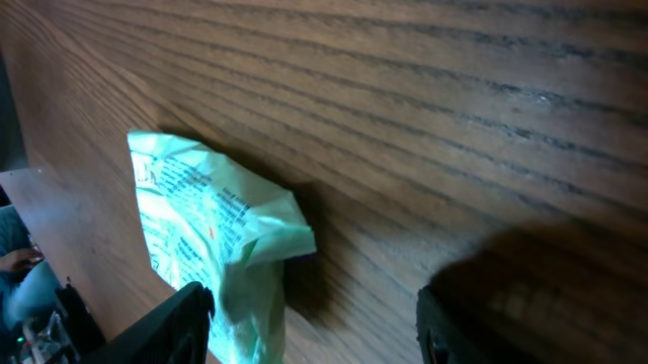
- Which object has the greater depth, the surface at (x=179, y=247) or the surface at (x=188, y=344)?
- the surface at (x=179, y=247)
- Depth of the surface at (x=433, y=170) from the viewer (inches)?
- 3.3 inches
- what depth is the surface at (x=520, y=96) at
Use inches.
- 2.7 inches
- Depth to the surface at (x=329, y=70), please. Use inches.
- 3.8 inches
